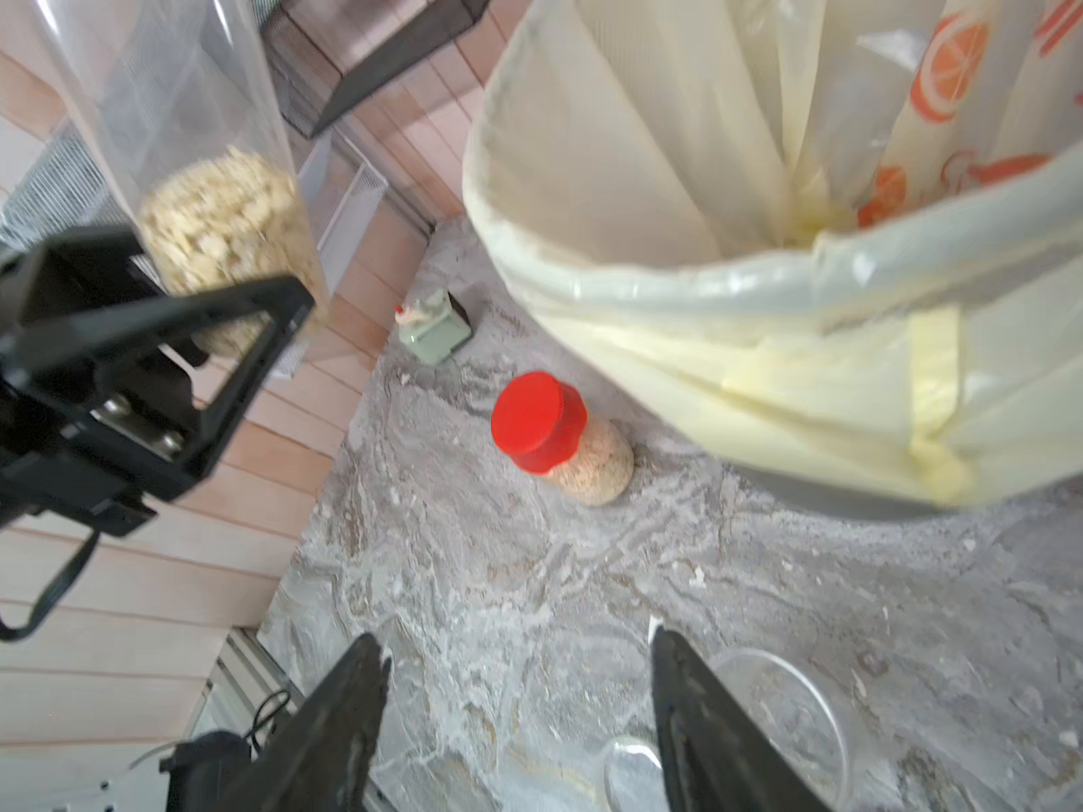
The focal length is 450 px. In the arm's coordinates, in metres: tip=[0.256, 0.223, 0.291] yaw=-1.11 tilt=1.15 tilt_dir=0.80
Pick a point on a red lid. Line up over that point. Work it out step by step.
Red lid: pixel (541, 415)
Spot straight below the gripper: (790, 700)
Error right in the picture ≈ -0.094 m
Error up in the picture ≈ 0.161 m
Picture right, in the arm's axes = (cos(yaw), sin(yaw)) = (cos(-1.11), sin(-1.11)) = (0.445, -0.896)
Picture up, in the arm's axes = (-sin(yaw), cos(yaw)) = (0.896, 0.445)
Move = error right × picture right + error up × picture up = -0.094 × (0.445, -0.896) + 0.161 × (0.896, 0.445) = (0.102, 0.156) m
Target = tip + move = (0.256, 0.223) + (0.102, 0.156) = (0.358, 0.379) m
Length of the move = √(0.102² + 0.156²) = 0.186 m
Lined up before moving (within 0.02 m)? 0.186 ≥ 0.02, so no
